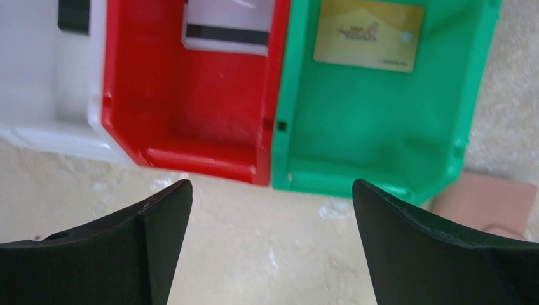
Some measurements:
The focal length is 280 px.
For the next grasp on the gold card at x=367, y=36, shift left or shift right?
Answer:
I'd say right.
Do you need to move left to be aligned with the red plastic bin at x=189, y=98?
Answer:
yes
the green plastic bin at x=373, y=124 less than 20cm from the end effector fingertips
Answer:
yes
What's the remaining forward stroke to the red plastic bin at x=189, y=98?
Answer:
The red plastic bin at x=189, y=98: 12.4cm.
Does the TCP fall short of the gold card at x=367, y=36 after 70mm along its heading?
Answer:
yes
